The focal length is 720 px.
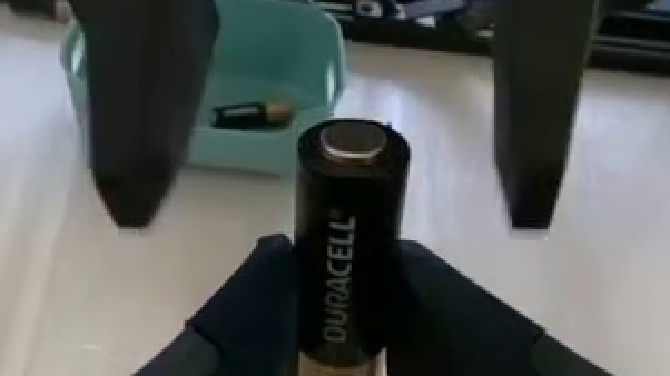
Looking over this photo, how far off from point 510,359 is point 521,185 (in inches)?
0.82

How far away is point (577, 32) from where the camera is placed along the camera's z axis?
88mm

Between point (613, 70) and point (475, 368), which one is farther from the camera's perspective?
point (613, 70)

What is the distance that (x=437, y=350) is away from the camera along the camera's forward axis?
3.00 inches

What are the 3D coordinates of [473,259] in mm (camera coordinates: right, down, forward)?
(73, 38, 406)

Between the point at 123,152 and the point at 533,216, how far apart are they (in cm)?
4.9

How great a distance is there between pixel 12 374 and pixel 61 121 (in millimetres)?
168

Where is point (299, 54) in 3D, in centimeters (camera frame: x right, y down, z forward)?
(-2.4, -8.5, 45.6)

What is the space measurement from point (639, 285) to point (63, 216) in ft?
1.033

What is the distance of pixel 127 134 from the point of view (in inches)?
3.42

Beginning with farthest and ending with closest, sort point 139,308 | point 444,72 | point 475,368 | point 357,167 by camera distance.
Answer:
point 444,72, point 139,308, point 357,167, point 475,368

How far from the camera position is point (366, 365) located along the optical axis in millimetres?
103

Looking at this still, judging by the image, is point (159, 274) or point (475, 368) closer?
point (475, 368)

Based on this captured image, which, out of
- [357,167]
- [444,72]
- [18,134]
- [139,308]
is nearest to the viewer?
[357,167]

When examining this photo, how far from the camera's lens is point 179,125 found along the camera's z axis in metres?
0.101

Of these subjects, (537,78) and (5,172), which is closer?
(537,78)

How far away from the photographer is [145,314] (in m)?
0.339

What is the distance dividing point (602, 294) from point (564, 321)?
0.108 feet

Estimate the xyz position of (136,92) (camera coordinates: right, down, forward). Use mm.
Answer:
(-25, -12, 89)

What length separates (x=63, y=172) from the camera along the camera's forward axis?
38.9cm

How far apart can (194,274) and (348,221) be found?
280mm

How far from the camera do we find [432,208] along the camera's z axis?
427 mm

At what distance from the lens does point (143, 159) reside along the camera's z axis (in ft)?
0.286
